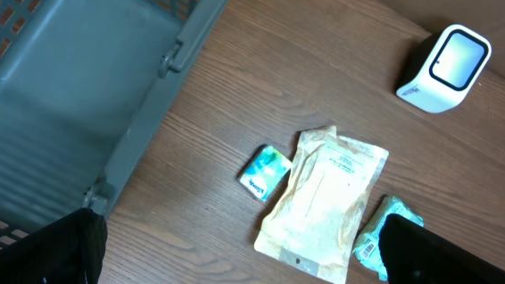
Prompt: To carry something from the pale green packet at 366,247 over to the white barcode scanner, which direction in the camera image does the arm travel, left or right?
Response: right

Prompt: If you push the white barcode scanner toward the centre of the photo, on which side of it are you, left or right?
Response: right

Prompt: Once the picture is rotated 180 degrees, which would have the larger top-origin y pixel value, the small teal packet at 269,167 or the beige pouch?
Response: the small teal packet

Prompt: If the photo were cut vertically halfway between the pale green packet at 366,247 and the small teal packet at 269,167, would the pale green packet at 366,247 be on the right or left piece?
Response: right

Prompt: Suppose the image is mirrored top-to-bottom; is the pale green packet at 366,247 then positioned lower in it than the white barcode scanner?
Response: no

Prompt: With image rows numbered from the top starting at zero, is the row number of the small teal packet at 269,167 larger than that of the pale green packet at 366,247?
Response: no

